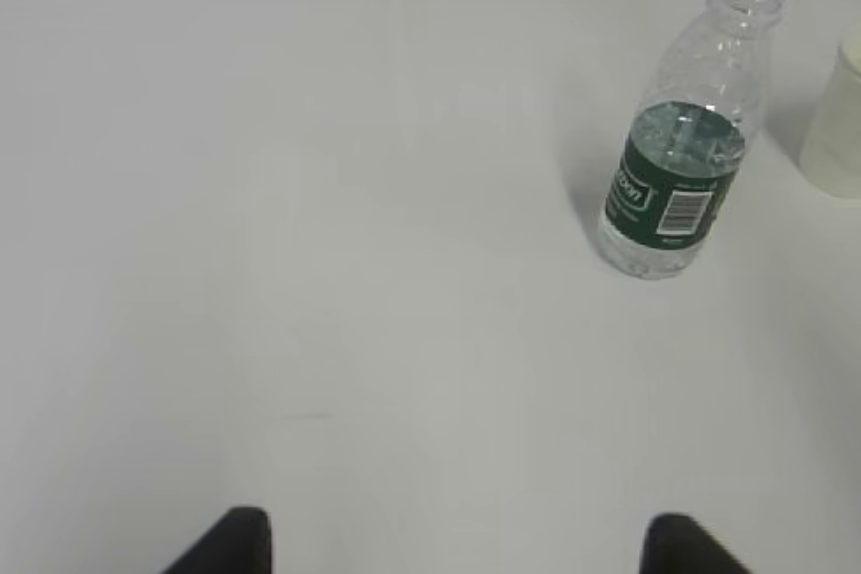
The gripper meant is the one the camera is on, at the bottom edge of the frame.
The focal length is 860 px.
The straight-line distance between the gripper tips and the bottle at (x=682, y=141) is 312 millimetres.
